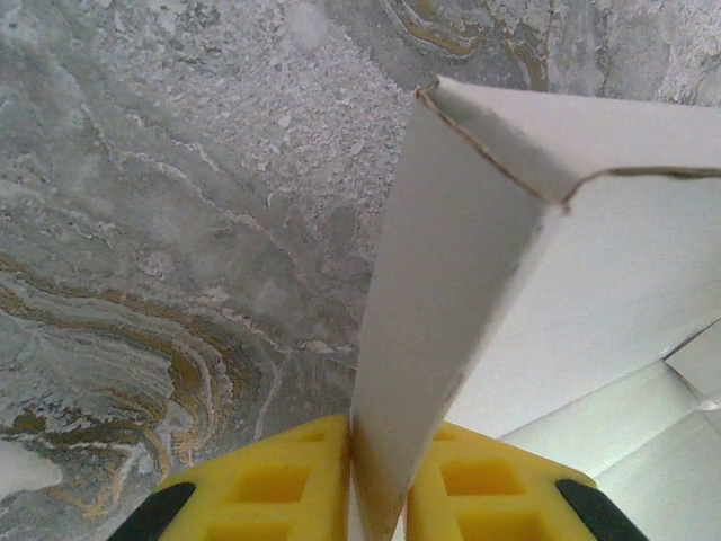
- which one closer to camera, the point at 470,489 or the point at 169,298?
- the point at 470,489
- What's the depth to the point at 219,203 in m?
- 0.109 m
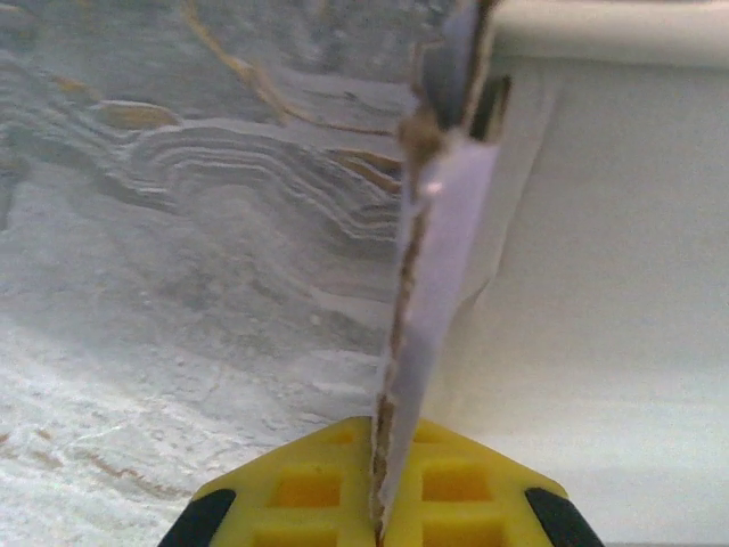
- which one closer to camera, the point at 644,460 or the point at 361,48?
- the point at 361,48
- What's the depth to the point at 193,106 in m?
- 0.087 m
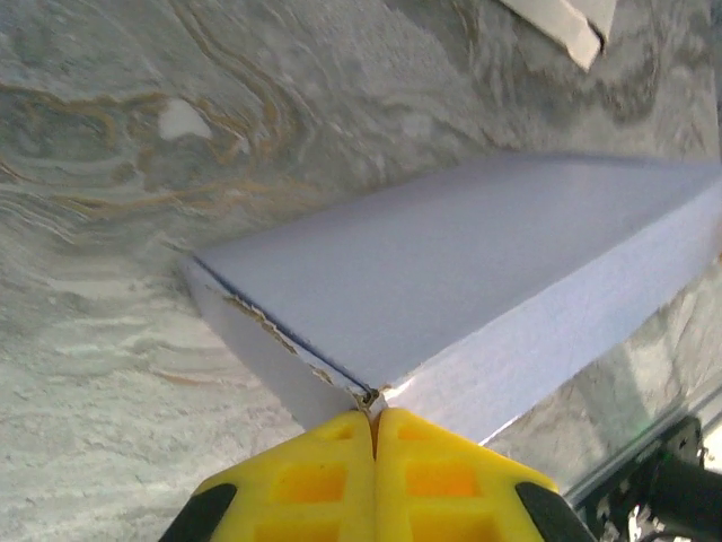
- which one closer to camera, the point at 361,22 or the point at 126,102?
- the point at 126,102
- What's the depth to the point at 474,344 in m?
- 0.102 m
